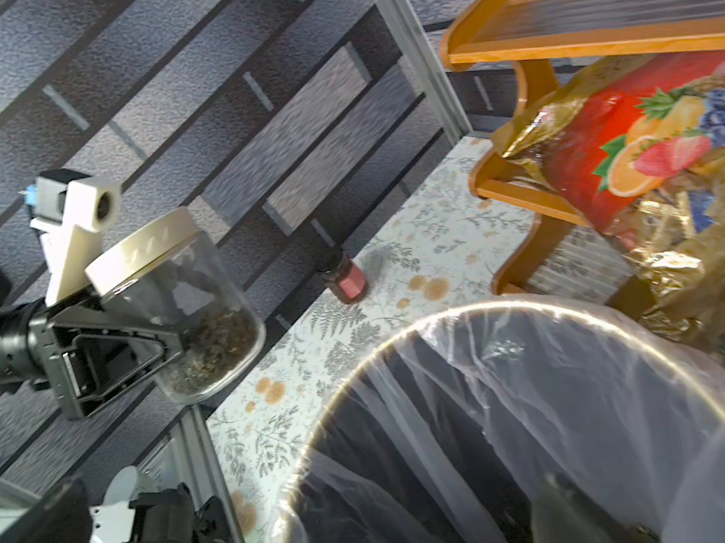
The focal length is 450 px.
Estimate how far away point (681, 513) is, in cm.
17.6
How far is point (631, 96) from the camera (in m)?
0.37
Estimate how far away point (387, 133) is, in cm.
87.1
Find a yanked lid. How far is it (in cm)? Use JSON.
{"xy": [144, 249], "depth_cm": 29.9}
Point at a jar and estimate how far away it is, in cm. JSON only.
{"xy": [207, 290], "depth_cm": 32.2}
